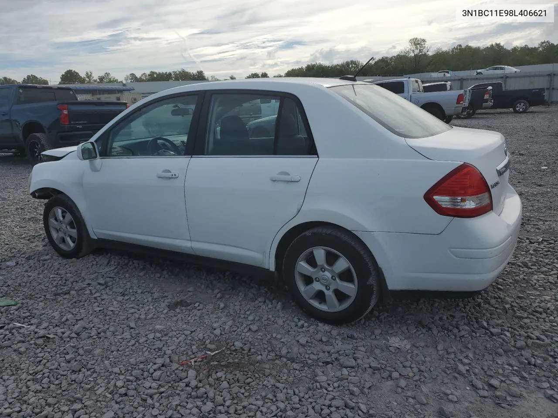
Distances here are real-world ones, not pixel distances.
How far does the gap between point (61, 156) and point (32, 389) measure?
2.89m

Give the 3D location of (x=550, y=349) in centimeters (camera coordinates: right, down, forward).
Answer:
(171, 89, 301)

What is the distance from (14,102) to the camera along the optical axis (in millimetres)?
11672

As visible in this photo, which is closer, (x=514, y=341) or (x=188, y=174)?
(x=514, y=341)

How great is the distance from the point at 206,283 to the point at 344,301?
147 centimetres

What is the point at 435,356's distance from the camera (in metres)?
3.04

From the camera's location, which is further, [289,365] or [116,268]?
[116,268]

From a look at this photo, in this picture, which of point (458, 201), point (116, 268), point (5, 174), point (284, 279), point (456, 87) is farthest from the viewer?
point (456, 87)

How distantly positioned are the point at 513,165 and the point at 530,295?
248 inches

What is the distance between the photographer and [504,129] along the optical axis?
1648cm

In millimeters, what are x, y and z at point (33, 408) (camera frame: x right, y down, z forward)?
(-1379, 1124, 2691)

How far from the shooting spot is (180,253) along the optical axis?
4125 millimetres

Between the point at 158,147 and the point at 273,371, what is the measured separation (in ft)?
7.26

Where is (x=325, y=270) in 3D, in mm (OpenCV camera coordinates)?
(326, 429, 3326)

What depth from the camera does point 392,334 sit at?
3.33m

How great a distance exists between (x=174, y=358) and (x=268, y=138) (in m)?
1.68

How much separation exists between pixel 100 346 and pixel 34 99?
34.7ft

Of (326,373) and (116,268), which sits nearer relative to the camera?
(326,373)

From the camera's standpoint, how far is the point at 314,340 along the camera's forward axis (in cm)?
329

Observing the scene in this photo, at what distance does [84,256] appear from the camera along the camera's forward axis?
196 inches

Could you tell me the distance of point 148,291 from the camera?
421 centimetres

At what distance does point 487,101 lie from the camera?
76.8 ft

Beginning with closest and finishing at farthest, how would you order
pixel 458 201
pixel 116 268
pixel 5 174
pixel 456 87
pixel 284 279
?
1. pixel 458 201
2. pixel 284 279
3. pixel 116 268
4. pixel 5 174
5. pixel 456 87
